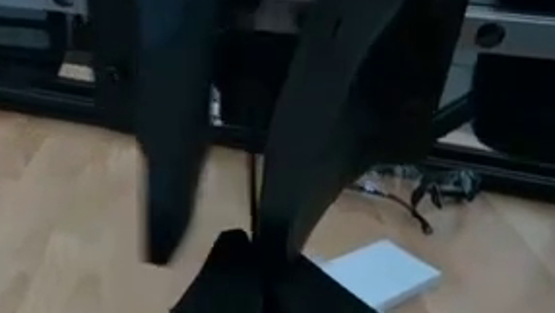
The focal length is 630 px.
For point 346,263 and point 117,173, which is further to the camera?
point 117,173

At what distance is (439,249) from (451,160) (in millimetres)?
156

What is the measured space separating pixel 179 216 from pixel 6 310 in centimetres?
26.7

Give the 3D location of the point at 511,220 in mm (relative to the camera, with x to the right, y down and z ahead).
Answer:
(214, 59, 612)

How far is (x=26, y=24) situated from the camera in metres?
0.163

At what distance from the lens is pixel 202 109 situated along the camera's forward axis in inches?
4.66

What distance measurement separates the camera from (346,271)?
1.467 feet

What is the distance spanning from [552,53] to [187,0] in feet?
0.288

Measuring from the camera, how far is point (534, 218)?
631mm

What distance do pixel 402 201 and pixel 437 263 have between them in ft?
0.286

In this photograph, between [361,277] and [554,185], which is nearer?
[361,277]

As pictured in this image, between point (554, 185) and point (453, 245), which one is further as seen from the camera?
point (554, 185)

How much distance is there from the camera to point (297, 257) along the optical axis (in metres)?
0.098

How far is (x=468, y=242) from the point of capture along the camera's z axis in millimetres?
548

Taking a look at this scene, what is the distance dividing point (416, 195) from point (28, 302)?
1.151 feet

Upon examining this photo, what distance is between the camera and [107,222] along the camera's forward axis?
441 mm

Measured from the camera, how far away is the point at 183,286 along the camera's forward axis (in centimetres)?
39.5

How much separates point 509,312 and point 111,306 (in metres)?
0.277

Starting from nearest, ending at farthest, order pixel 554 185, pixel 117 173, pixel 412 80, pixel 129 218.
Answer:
pixel 412 80 → pixel 129 218 → pixel 117 173 → pixel 554 185

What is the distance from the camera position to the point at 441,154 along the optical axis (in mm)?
652

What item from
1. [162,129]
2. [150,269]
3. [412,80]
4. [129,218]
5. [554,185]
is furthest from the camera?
[554,185]

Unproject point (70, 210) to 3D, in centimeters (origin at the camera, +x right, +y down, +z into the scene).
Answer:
(-15.0, 3.9, 44.3)

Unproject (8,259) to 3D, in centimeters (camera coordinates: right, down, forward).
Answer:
(-16.7, 6.4, 37.5)
